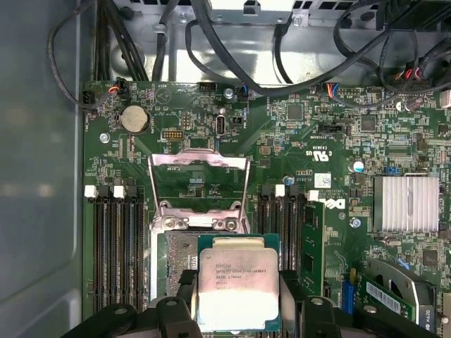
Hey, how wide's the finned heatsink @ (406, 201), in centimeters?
Approximately 4.7 cm.
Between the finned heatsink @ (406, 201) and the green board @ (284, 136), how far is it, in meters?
About 0.103 m apart.
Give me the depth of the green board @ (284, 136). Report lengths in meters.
Around 0.217 m.
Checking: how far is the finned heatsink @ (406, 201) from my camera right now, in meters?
The camera is 0.209 m from the finned heatsink @ (406, 201).
